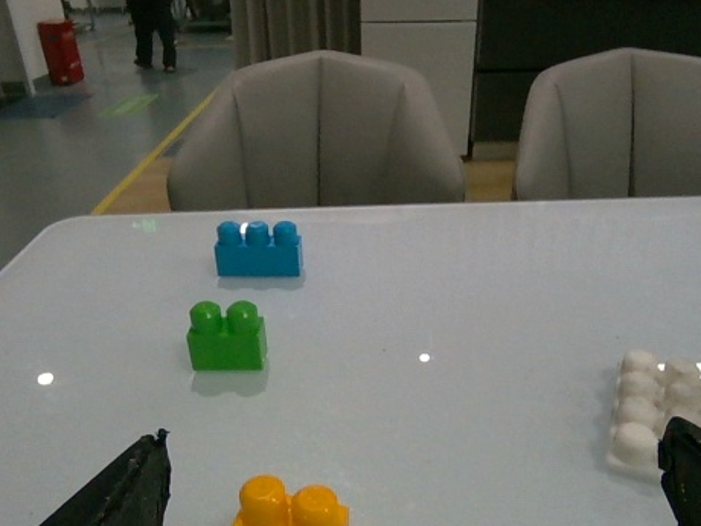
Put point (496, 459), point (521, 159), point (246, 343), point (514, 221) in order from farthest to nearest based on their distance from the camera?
point (521, 159)
point (514, 221)
point (246, 343)
point (496, 459)

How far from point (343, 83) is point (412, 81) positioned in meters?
0.115

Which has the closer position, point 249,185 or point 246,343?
point 246,343

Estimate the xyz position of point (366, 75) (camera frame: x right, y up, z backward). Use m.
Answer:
(0.027, 0.313, -1.038)

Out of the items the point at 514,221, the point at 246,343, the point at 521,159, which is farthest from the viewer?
the point at 521,159

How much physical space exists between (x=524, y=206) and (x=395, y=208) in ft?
0.620

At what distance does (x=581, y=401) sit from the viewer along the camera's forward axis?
0.502m

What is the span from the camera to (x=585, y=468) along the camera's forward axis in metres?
0.435

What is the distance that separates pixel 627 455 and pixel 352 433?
20.1cm

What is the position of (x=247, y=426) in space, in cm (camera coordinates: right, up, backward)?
(-8.3, -13.1, -48.3)

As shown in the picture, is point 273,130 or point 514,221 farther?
point 273,130

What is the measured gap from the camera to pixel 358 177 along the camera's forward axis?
106.5 centimetres

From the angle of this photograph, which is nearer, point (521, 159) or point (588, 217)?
point (588, 217)

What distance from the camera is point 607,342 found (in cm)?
58.0

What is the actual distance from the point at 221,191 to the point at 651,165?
2.449 feet

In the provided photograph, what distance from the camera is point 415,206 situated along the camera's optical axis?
0.907m

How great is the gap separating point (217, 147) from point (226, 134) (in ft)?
0.091

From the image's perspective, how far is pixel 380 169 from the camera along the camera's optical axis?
1.053 meters

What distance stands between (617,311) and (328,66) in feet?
2.138

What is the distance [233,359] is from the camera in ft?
1.770

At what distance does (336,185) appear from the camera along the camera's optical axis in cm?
107.7

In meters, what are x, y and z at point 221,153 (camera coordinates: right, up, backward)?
(-0.217, 0.184, -1.033)

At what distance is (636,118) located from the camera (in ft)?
3.489
